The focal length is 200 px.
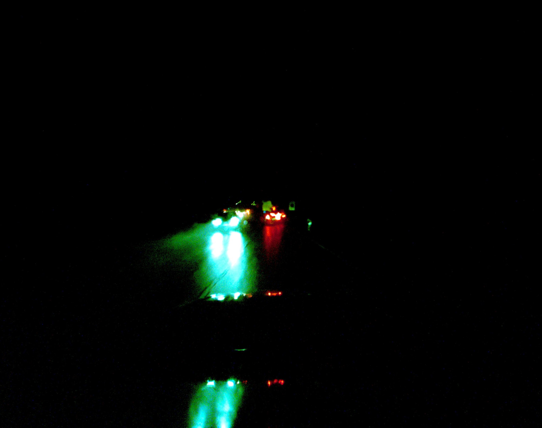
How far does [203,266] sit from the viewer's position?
6053mm

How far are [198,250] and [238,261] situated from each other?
3.15 meters

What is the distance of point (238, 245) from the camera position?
31.9 feet

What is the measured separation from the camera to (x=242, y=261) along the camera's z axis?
21.3 ft

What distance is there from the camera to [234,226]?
795 inches

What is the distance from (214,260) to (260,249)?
7.55 ft

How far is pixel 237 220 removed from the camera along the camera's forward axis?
20435mm

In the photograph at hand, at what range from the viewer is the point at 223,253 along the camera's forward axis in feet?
25.5

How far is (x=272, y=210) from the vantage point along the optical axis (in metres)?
72.2

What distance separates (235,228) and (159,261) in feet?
43.5

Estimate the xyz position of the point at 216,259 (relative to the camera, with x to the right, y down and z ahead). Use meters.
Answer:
(-1.95, 1.55, 6.75)

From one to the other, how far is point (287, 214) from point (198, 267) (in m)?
30.7

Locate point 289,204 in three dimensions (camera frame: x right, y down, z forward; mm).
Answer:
(2541, -1459, 36171)

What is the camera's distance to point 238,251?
8.15 m

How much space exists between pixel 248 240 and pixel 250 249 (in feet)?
9.61

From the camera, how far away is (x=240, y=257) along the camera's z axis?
7138 mm

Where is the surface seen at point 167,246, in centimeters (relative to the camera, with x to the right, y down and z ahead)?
(-530, 164, 1003)
